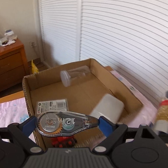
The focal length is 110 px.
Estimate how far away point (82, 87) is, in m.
0.36
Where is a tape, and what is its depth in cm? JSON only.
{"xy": [54, 123], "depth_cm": 13.9}
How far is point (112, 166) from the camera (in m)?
0.04
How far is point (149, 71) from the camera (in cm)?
38.9
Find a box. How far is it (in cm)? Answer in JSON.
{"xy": [27, 95], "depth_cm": 27.4}
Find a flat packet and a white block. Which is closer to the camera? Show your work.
Flat packet: pixel (52, 105), depth ≈ 29.2 cm
White block: pixel (107, 108), depth ≈ 24.6 cm
Compare the depths: 24.6 < 29.2
Answer: white block
